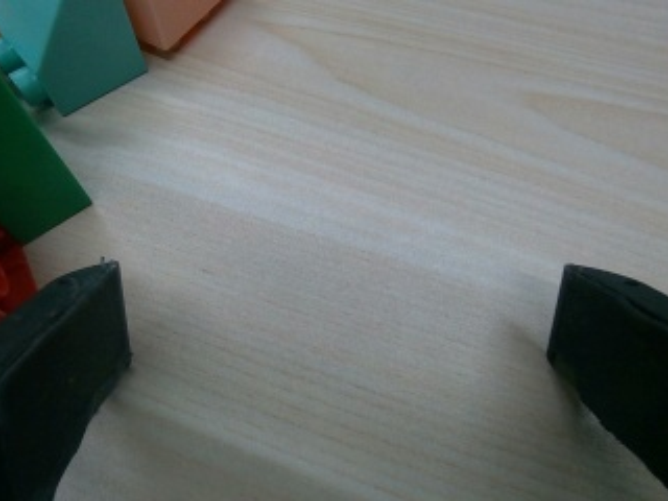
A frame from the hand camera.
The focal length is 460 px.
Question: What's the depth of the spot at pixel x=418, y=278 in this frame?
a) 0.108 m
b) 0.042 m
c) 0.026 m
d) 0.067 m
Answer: a) 0.108 m

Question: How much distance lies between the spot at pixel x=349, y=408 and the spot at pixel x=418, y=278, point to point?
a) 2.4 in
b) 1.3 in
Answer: b) 1.3 in

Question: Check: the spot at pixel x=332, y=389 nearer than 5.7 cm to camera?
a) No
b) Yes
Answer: a) No

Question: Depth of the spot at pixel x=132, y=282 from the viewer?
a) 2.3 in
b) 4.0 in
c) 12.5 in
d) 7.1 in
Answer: b) 4.0 in

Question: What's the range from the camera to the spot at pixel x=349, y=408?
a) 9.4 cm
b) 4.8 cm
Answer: a) 9.4 cm

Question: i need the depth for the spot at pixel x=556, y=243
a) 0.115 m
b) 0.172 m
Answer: a) 0.115 m

